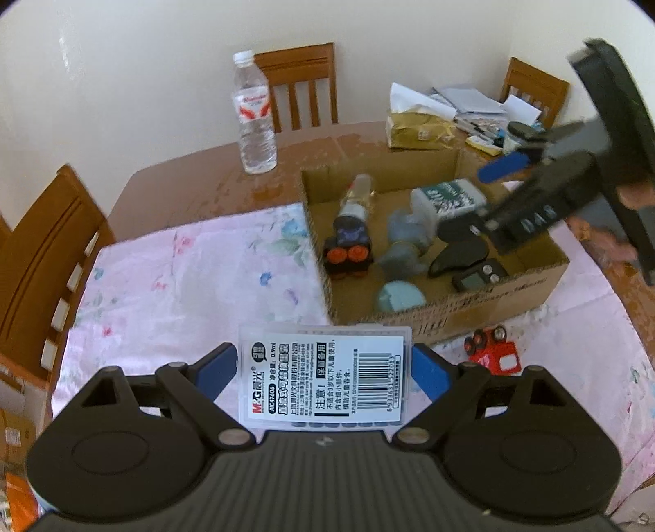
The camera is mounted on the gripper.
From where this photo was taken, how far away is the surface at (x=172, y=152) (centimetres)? ~117.3 cm
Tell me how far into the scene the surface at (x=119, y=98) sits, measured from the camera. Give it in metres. ~0.906 m
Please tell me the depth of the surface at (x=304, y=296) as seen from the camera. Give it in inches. ~13.0 in
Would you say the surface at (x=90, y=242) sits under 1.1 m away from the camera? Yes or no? yes
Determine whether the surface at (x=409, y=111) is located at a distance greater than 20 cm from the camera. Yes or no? yes
